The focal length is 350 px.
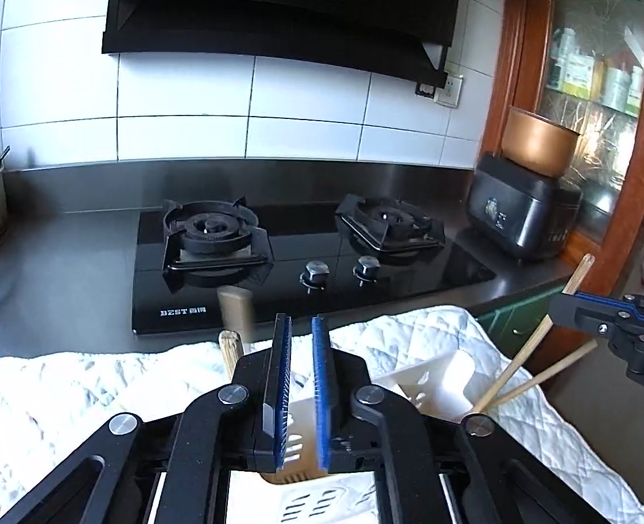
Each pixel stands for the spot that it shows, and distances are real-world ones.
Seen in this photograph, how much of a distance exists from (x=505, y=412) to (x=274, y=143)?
79.5 centimetres

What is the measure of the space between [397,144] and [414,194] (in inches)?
7.07

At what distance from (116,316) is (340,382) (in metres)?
0.499

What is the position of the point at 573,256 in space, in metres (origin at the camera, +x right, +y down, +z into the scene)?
(0.778, -0.001, 0.893)

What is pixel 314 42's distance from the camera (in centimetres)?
71.3

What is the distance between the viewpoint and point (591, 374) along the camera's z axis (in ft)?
4.037

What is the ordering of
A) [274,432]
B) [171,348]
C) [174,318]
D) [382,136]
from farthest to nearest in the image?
1. [382,136]
2. [174,318]
3. [171,348]
4. [274,432]

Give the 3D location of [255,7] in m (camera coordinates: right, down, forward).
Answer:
(-0.141, -0.556, 0.624)

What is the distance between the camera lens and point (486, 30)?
92.8 cm

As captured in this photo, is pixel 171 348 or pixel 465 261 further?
pixel 465 261

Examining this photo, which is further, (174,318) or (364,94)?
(364,94)

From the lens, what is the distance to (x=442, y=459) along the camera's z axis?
67 mm

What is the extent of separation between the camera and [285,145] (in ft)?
2.940

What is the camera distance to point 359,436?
0.234ft

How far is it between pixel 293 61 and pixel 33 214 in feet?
2.523

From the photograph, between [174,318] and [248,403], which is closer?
[248,403]

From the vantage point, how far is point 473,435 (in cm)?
6.5

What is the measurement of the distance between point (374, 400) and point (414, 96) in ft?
3.497

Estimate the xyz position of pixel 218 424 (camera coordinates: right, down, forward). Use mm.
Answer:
(-21, 35, 67)

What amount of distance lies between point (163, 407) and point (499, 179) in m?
0.901

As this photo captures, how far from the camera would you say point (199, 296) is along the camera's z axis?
54.9cm

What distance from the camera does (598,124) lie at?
788 mm

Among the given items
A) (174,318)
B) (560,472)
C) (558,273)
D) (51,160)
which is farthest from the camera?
(558,273)
